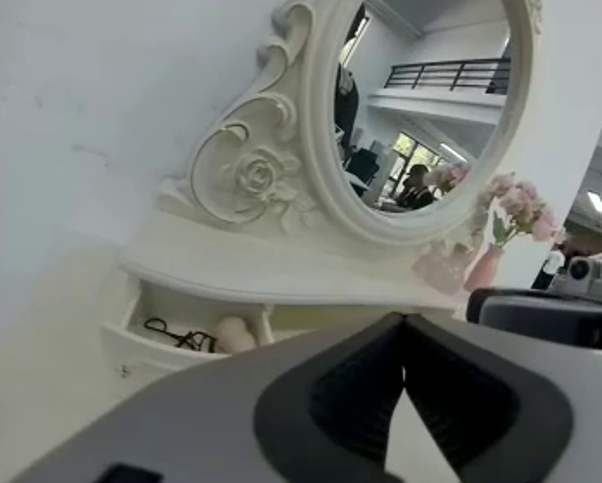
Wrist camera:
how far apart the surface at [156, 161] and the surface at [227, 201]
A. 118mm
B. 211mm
A
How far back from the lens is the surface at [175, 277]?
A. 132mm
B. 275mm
B
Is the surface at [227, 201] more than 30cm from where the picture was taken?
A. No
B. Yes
B
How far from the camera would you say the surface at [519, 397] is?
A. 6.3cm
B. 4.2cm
B
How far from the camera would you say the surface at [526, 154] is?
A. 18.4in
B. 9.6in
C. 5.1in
A
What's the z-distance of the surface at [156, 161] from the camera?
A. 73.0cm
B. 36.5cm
B
